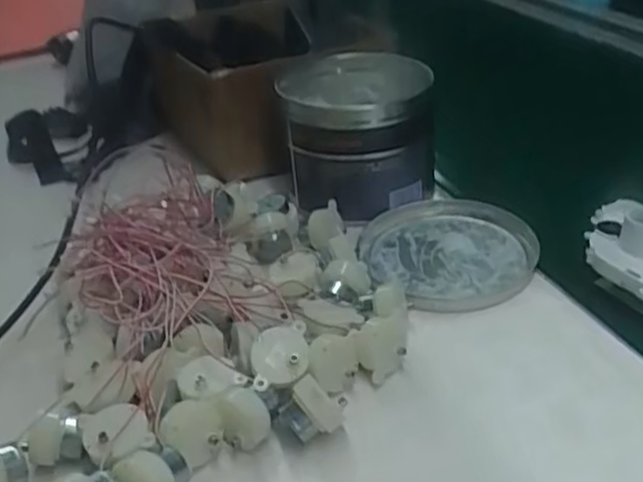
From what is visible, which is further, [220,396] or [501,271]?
[501,271]

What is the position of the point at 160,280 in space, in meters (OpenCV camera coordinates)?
(-0.094, 0.023, 0.414)

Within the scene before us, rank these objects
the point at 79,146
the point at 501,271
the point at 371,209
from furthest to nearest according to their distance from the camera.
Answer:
the point at 79,146 → the point at 371,209 → the point at 501,271

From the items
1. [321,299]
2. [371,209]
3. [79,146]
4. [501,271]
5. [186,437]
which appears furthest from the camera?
[79,146]

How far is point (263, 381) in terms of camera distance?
375 millimetres

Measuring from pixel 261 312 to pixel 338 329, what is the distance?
2.02 inches

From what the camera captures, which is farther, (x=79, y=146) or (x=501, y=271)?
(x=79, y=146)

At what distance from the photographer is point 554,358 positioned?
0.418 m

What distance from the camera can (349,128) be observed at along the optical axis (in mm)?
516

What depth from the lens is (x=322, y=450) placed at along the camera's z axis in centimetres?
37.3

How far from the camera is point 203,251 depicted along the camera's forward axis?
459 millimetres

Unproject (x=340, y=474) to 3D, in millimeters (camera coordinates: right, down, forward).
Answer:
(10, 120, 359)

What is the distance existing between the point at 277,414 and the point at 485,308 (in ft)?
0.544

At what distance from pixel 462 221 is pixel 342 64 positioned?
0.607 feet

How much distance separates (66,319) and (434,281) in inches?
9.72

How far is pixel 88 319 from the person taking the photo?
0.434m

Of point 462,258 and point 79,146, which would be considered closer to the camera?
point 462,258

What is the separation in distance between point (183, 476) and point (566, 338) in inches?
9.52

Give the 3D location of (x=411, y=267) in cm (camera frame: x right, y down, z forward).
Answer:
(6.6, 2.0, 51.5)

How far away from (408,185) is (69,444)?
1.021 feet

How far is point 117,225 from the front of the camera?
446 millimetres

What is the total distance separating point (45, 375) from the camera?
1.506 ft

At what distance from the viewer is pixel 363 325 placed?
1.348 ft
